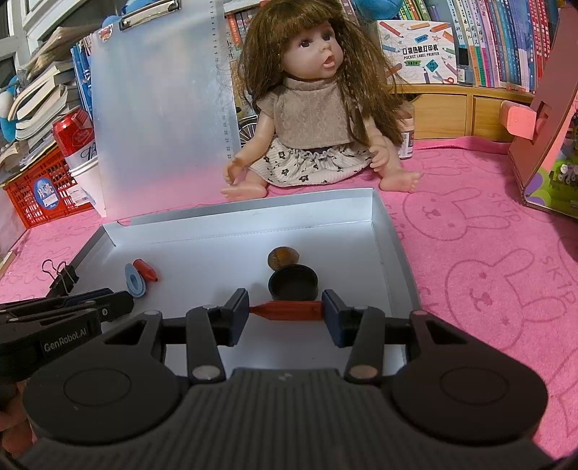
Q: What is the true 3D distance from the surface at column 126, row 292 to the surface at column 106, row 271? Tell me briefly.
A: 8.8 cm
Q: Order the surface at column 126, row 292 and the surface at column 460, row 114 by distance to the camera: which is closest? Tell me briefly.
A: It looks like the surface at column 126, row 292 is nearer.
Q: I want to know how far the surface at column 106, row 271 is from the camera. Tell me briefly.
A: Estimated at 24.3 cm.
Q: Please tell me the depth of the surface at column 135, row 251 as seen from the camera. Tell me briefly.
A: Roughly 26.0 cm.
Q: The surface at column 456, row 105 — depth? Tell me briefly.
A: Estimated at 30.6 cm.
